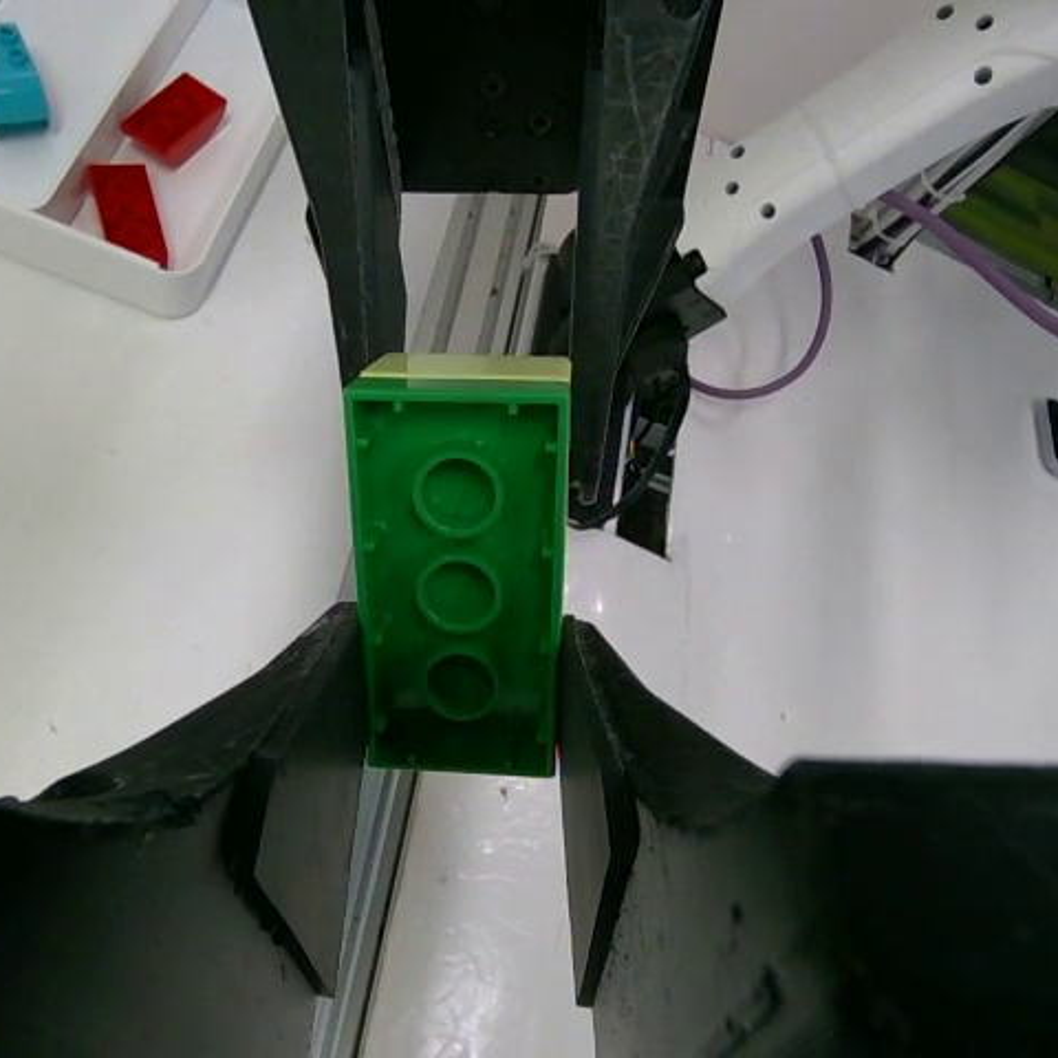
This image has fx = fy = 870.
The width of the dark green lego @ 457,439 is 3.2 centimetres.
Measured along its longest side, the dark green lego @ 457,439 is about 6.9 centimetres.
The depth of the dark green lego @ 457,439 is 12.8 centimetres.
